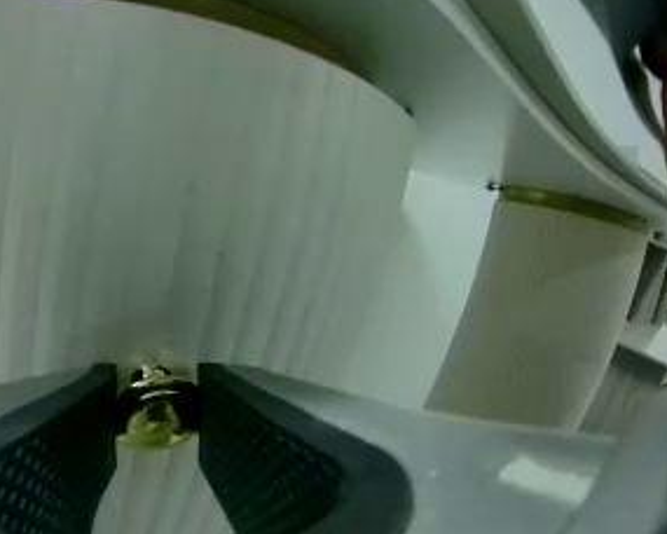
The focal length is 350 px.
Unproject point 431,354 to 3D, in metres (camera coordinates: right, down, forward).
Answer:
(0.252, 0.220, 0.969)

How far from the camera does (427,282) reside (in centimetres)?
96.0

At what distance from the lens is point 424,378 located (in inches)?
37.89

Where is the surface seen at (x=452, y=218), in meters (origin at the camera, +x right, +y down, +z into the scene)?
(0.299, -0.111, 0.938)

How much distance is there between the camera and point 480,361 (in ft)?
2.145

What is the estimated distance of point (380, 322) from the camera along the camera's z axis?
0.950 m

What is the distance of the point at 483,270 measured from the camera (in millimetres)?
665

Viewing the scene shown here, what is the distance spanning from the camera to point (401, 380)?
99.8 cm

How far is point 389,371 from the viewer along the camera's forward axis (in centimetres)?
100.1

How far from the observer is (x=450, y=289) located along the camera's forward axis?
96.5cm

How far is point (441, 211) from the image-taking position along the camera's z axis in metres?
0.917
